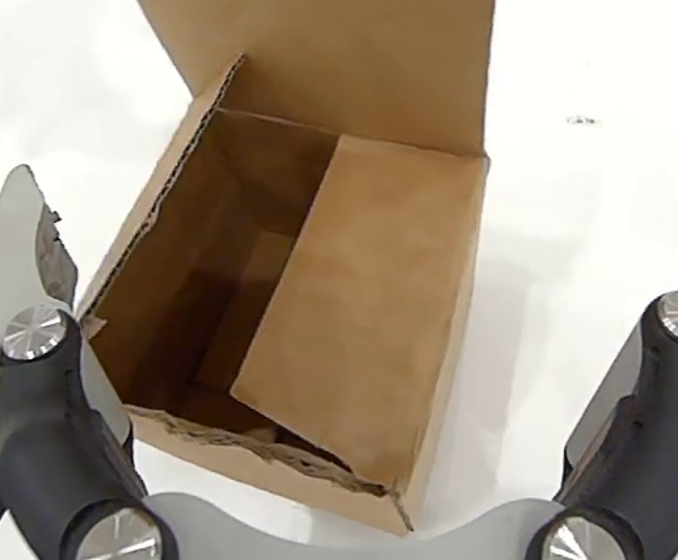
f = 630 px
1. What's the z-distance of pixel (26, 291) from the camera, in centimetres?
Roughly 9.6 cm.
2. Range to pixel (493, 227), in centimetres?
Roughly 22.8 cm.
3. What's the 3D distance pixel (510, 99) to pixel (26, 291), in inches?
Roughly 7.8 in.
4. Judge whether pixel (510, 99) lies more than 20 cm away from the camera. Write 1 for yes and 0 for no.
1
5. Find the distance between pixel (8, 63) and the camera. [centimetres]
Roughly 30.2 cm.
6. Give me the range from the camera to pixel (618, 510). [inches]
Roughly 2.7 in.
